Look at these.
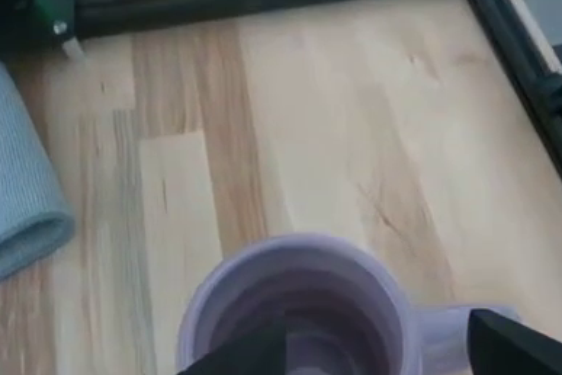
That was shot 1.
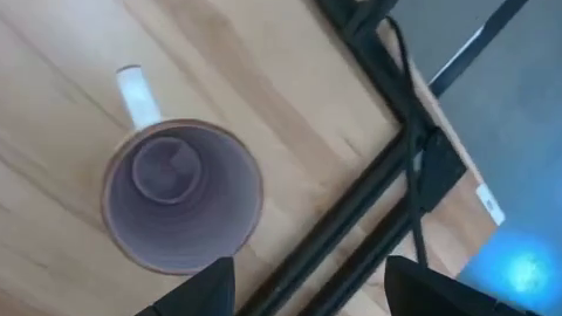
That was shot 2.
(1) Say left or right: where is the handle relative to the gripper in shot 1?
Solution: right
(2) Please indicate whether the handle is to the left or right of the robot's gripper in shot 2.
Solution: left
